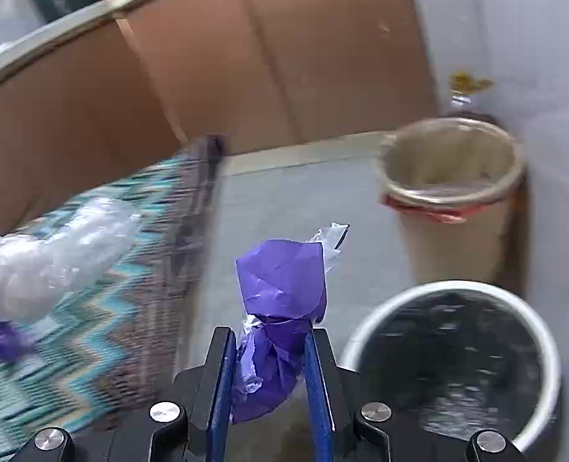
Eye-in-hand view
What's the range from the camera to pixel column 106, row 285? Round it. 13 in
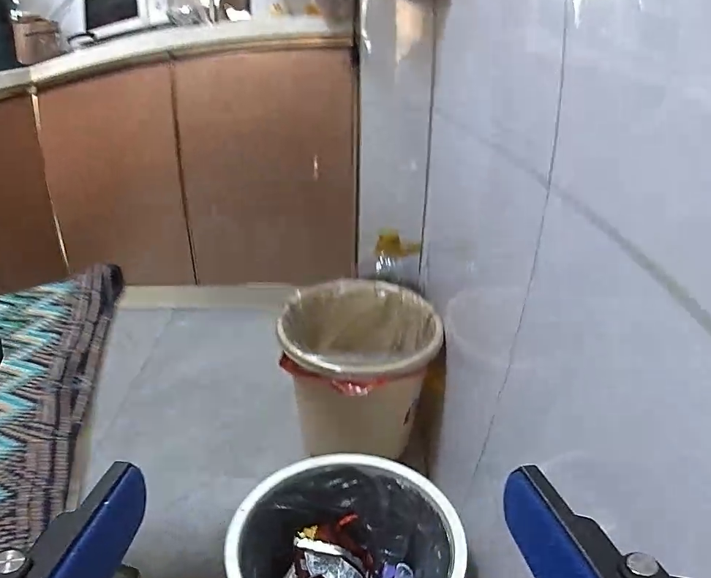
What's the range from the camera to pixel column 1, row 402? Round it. 11 in
